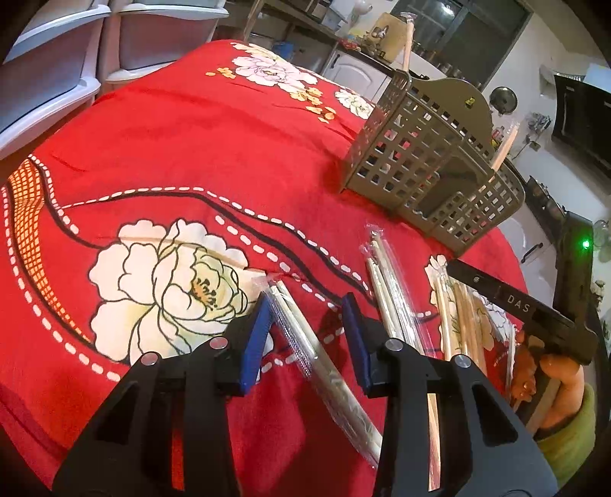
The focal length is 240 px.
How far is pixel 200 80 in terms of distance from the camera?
9.31 inches

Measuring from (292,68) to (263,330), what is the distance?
48.6 centimetres

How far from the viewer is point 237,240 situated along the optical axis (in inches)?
5.01

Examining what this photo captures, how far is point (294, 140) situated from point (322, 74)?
1.665 meters

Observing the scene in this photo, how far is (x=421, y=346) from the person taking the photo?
0.437ft

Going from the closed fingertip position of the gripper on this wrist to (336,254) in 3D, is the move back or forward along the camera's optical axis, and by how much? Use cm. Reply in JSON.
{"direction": "forward", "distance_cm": 2.3}

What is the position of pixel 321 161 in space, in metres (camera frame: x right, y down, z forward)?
(0.016, -0.079, 0.216)

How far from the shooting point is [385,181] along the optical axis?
19.8 cm

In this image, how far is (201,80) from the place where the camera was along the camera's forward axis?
238mm

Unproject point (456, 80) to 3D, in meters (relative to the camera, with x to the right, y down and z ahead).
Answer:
(0.157, -0.169, 0.161)

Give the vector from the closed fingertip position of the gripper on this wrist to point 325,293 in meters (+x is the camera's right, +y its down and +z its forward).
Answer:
(0.012, -0.007, 0.003)

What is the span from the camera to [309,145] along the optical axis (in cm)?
22.3

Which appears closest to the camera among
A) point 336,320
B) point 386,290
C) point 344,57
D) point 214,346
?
point 214,346

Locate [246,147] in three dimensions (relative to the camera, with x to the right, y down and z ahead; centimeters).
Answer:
(-4.9, -8.0, 18.0)

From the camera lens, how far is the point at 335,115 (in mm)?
325

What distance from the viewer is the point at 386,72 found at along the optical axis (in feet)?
4.210

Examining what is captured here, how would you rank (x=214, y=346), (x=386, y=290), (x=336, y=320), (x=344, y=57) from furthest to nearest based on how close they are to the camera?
(x=344, y=57), (x=386, y=290), (x=336, y=320), (x=214, y=346)

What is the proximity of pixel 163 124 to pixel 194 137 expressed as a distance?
0.037m

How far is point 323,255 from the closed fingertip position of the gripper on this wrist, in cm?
3.5

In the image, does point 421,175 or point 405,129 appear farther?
point 421,175

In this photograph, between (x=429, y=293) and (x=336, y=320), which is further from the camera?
(x=429, y=293)

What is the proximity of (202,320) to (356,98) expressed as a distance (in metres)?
0.499

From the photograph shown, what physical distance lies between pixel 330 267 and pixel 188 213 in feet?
0.299

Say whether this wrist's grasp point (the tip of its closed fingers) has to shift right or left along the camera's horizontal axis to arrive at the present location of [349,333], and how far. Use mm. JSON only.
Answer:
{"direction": "right", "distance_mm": 19}

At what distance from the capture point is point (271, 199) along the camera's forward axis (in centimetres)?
15.7

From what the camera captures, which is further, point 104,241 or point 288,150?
point 288,150

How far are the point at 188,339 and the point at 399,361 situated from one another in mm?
83
